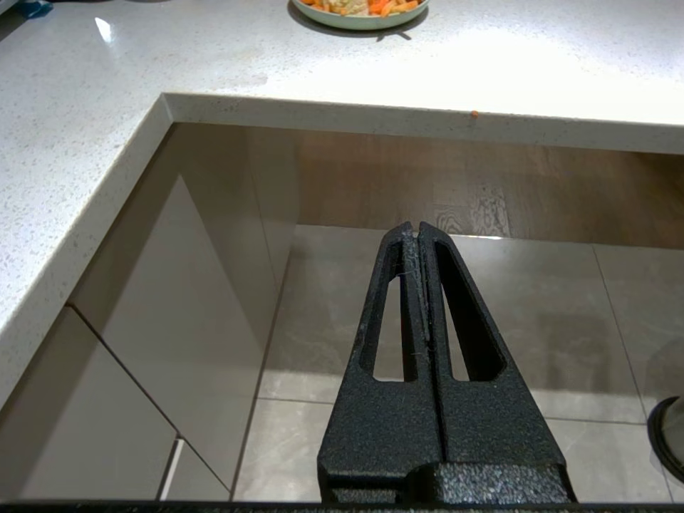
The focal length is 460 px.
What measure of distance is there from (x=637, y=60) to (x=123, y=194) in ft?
2.055

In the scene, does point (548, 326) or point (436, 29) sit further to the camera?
point (548, 326)

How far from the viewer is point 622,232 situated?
1.563m

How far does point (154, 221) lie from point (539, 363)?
3.509ft

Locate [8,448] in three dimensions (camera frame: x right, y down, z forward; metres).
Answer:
(-0.252, 0.146, 0.367)

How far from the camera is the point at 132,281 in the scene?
1.736 feet

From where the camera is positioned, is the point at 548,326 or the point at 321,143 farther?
the point at 321,143

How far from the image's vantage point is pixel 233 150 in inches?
32.15

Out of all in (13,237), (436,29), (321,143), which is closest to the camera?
(13,237)

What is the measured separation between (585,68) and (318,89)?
331 millimetres

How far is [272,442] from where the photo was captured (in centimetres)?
112.2

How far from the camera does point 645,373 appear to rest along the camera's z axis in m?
1.202

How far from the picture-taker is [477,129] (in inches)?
20.05

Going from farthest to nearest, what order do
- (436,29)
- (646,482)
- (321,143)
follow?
(321,143), (646,482), (436,29)

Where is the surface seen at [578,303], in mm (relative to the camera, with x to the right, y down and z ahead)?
(724, 144, 1366)

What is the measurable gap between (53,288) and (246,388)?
0.696 metres

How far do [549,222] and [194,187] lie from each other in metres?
1.325

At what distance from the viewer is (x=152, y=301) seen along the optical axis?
0.578 m

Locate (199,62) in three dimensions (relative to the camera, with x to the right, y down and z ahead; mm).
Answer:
(-169, -231, 569)

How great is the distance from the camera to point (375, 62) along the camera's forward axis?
563 millimetres

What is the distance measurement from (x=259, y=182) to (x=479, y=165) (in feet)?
3.677

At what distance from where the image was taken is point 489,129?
0.507 metres

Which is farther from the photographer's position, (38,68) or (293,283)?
(293,283)
